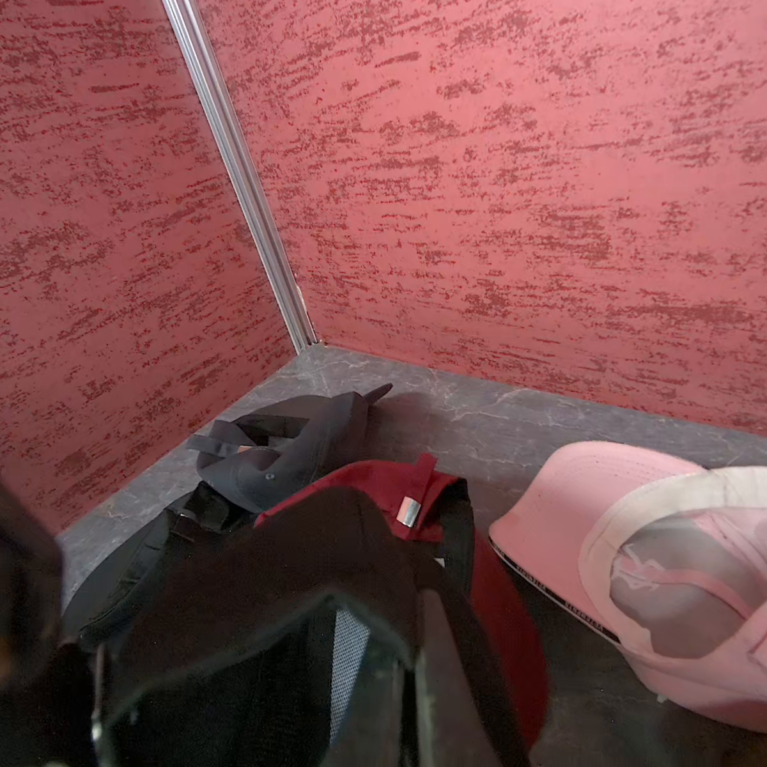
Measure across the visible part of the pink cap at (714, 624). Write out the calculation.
Actual size ~ 17.3 cm
Edges: (701, 714), (739, 466)
Size in pixels = sqrt((739 - 701)**2 + (714 - 466)**2) = 251 px
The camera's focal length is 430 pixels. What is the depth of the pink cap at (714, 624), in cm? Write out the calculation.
Depth = focal length * actual size / size in pixels = 430 * 17.3 / 251 = 29.6 cm
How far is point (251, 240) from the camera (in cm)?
77.8
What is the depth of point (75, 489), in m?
0.632
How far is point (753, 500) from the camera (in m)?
0.346
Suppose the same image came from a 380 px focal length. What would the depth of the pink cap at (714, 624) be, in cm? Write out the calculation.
Depth = focal length * actual size / size in pixels = 380 * 17.3 / 251 = 26.2 cm
